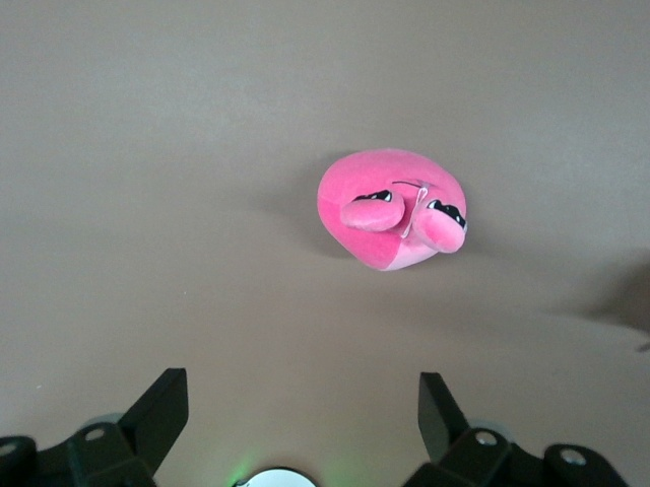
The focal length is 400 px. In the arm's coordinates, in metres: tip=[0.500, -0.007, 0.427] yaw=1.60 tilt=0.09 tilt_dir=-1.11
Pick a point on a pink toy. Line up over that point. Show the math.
Pink toy: at (391, 208)
Going straight down, the gripper lands at: (345, 253)
Error right in the picture ≈ 0.052 m
Error up in the picture ≈ 0.071 m
Picture right, in the arm's axes = (cos(yaw), sin(yaw)) = (cos(1.60), sin(1.60)) = (-0.029, 1.000)
Picture up, in the arm's axes = (-sin(yaw), cos(yaw)) = (-1.000, -0.029)
Move = error right × picture right + error up × picture up = 0.052 × (-0.029, 1.000) + 0.071 × (-1.000, -0.029) = (-0.073, 0.050) m
Goal = tip + move = (0.500, -0.007) + (-0.073, 0.050) = (0.427, 0.043) m
Length of the move = √((-0.073)² + 0.050²) = 0.088 m
Lined up before moving (within 0.02 m)? 0.088 ≥ 0.02, so no
